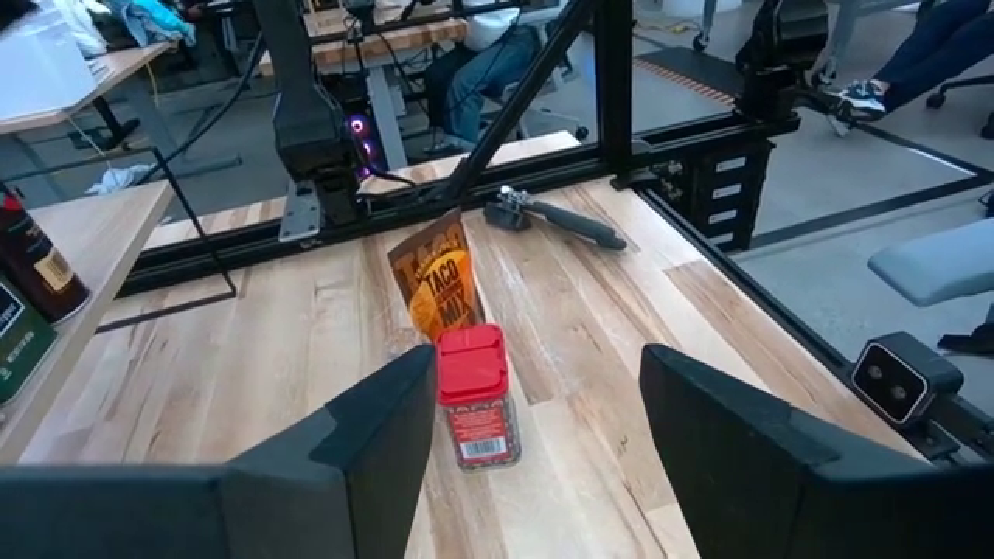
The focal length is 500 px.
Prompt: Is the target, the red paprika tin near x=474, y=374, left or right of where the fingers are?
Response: left

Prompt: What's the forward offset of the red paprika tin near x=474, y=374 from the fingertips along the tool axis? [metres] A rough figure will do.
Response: roughly 0.18 m

